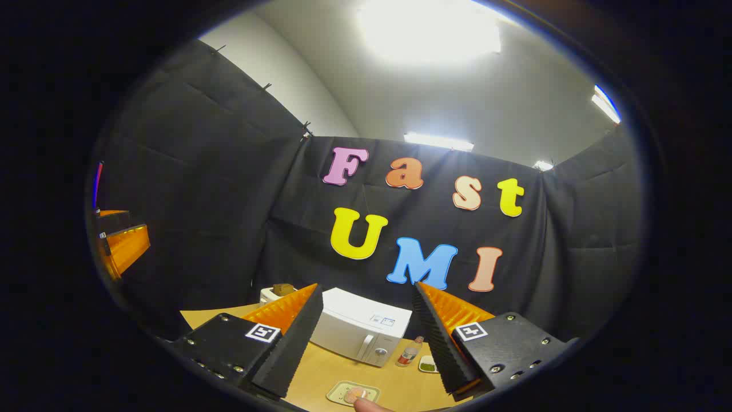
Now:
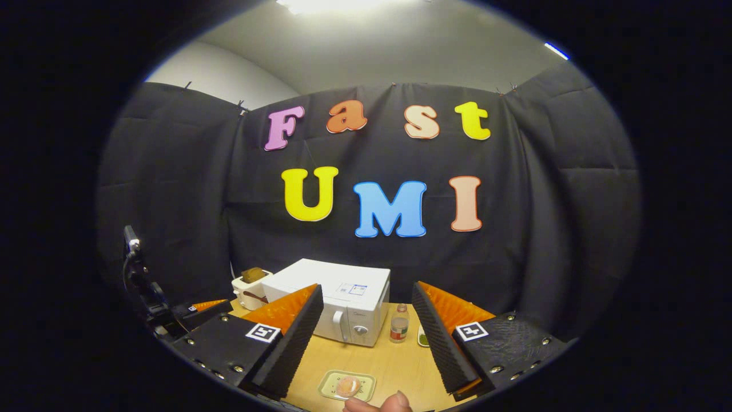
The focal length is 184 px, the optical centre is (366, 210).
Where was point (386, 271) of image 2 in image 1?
[409, 312]
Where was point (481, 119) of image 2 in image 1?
[517, 196]
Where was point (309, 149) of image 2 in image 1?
[365, 194]
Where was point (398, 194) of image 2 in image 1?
[432, 253]
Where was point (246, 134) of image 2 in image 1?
[307, 158]
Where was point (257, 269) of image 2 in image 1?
[289, 286]
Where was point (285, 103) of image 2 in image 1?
[350, 141]
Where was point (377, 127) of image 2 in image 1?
[429, 190]
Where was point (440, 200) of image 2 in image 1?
[465, 264]
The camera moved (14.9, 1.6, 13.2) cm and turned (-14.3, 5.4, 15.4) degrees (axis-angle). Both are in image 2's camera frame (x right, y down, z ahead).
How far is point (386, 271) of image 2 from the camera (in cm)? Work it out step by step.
Same point in image 1: (409, 312)
Lens distortion: too large to triangulate
Depth ≈ 62.6 cm
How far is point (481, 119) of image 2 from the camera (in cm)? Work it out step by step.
Same point in image 1: (517, 196)
Lens distortion: too large to triangulate
Depth ≈ 77.3 cm
